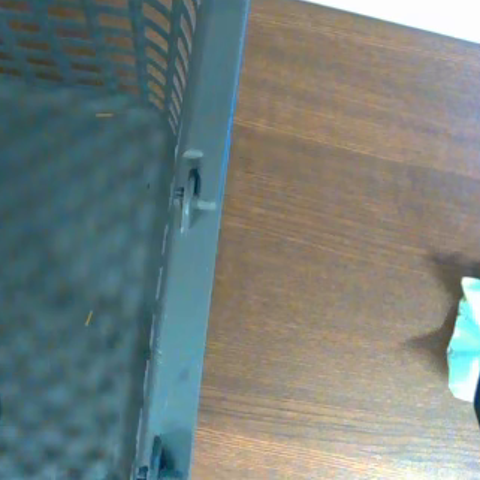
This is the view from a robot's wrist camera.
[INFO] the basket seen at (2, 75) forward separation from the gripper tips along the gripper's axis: 373 millimetres
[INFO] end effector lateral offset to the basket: left 215 millimetres
